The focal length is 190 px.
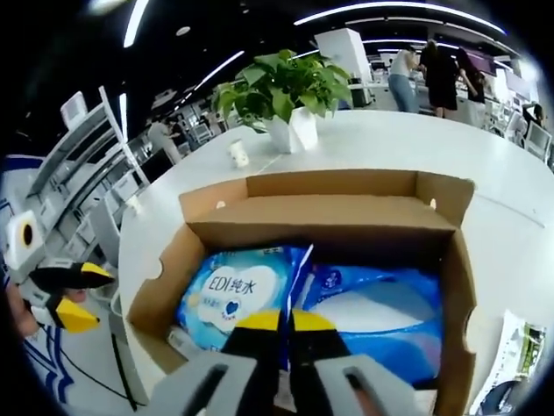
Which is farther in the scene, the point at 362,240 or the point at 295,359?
the point at 362,240

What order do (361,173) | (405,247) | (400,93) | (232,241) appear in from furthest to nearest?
(400,93)
(361,173)
(232,241)
(405,247)

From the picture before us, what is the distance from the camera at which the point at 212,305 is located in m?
0.163

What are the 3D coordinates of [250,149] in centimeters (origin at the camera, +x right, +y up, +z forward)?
(-10.9, 23.7, 72.1)

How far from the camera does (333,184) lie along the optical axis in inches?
10.73

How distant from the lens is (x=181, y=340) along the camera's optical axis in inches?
5.92

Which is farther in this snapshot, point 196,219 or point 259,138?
point 259,138

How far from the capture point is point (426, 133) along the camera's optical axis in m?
0.407

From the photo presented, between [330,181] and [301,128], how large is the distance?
0.905 ft

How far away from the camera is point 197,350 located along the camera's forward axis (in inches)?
5.41

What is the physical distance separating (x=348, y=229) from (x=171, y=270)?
20.2 cm

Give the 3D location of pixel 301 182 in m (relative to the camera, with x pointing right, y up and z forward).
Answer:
(0.040, 0.042, 0.295)

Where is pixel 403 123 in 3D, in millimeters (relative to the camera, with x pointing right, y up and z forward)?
(459, 327, 515)

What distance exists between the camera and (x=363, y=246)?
0.131 metres

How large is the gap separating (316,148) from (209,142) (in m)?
1.205

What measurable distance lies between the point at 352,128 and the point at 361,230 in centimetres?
57.4

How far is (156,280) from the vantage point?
0.171 m

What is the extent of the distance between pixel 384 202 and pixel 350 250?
0.330 ft

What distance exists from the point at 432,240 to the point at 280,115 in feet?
1.167

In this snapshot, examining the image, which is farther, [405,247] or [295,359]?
[405,247]

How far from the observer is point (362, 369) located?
43mm

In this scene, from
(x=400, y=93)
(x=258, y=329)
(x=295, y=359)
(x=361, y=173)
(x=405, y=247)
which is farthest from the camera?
(x=400, y=93)

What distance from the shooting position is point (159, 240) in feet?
1.357
